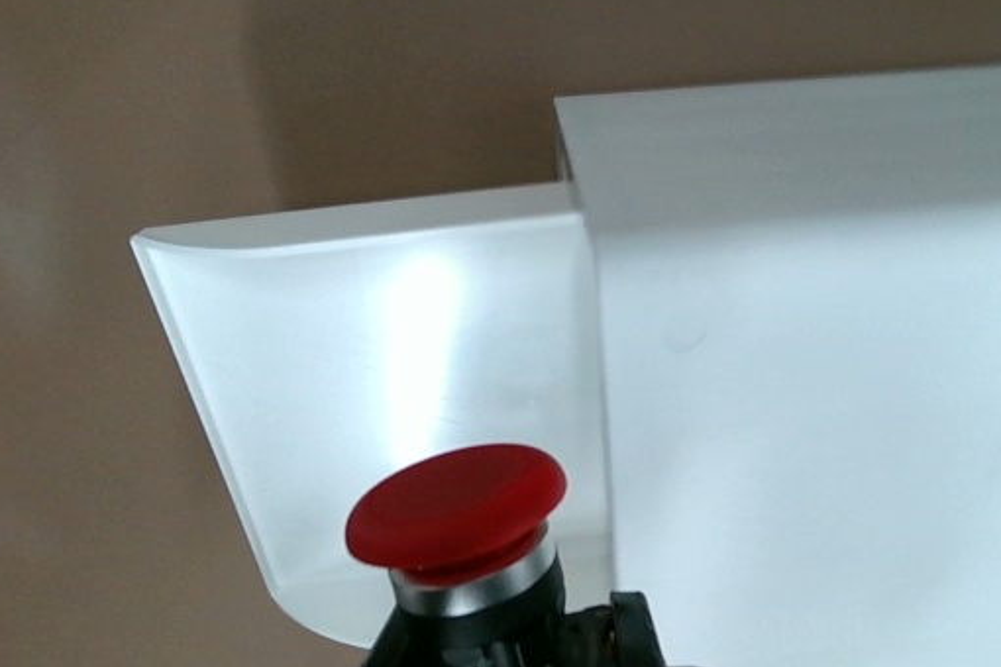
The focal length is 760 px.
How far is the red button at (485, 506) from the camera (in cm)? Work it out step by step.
True size ~ 3.8 cm
Opposite edges: (352, 552), (566, 480)
Size in pixels = sqrt((566 - 352)**2 + (552 - 480)**2) = 226 px
Depth = focal length * true size / size in pixels = 760 * 3.8 / 226 = 12.8 cm
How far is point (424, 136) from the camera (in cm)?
51.4
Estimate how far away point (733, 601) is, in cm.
34.8
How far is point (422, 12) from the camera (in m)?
0.477
